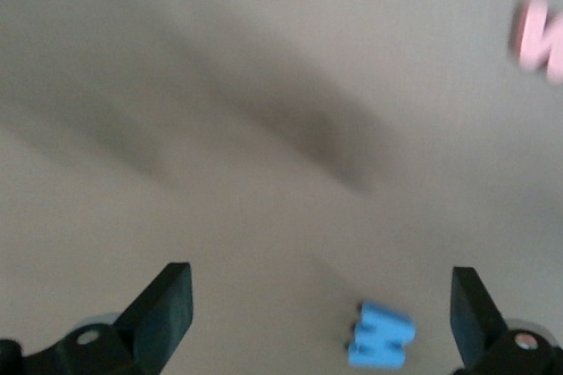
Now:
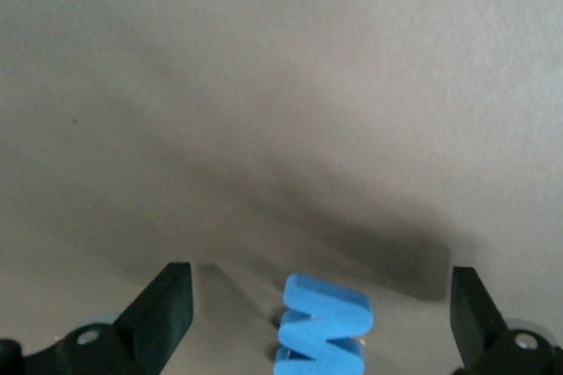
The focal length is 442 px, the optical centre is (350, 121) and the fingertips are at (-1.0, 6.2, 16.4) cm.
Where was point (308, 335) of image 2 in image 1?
[373, 341]
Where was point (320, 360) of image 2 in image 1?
[378, 355]
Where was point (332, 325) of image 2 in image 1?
[389, 336]
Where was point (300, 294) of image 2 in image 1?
[372, 317]
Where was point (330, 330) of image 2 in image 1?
[387, 338]
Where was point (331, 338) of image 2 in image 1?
[388, 343]
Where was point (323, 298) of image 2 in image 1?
[384, 319]
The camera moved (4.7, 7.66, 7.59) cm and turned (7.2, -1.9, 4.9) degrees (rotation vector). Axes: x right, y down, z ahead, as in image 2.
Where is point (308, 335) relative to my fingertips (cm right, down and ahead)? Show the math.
Match in image 1: (373, 341)
Lens distortion: small
Without the rotation = (373, 341) rotated by (-7.2, 1.9, -4.9) degrees = (413, 412)
Parallax in x = 413 − 308 = 105 px
Pixels from centre = 413 − 350 = 63 px
Depth = (focal length × move right − pixels from centre × move ahead) / parallax = (442 × 4.7 − 63 × 7.59) / 105 = (2077.4 − 478.17) / 105 = 1599.23 / 105 = 15.2 cm
Right of the camera = (x − centre x) × depth / focal length = (308 − 350) × 15.2 / 442 = -1.4 cm
Down from the camera = (y − centre y) × depth / focal length = (335 − 121) × 15.2 / 442 = 7.4 cm
Offset = (right, down, depth) − fingertips = (-1.4, 7.4, 15.2) − (-1.0, 6.2, 16.4) = (-0.4, 1.2, -1.2) cm
If I closed now, would that point be between the fingertips? maybe
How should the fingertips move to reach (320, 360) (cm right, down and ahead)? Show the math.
Match in image 1: (378, 355)
Lens distortion: small
Without the rotation = (378, 355) rotated by (-7.2, 1.9, -4.9) degrees = (420, 428)
Parallax in x = 420 − 320 = 100 px
Pixels from centre = 420 − 350 = 70 px
Depth = (focal length × move right − pixels from centre × move ahead) / parallax = (442 × 4.7 − 70 × 7.59) / 100 = (2077.4 − 531.3) / 100 = 1546.1 / 100 = 15.5 cm
Right of the camera = (x − centre x) × depth / focal length = (320 − 350) × 15.5 / 442 = -1.1 cm
Down from the camera = (y − centre y) × depth / focal length = (360 − 121) × 15.5 / 442 = 8.4 cm
Offset = (right, down, depth) − fingertips = (-1.1, 8.4, 15.5) − (-1.0, 6.2, 16.4) = (-0.1, 2.2, -0.9) cm
If I closed now, would that point be between the fingertips? no
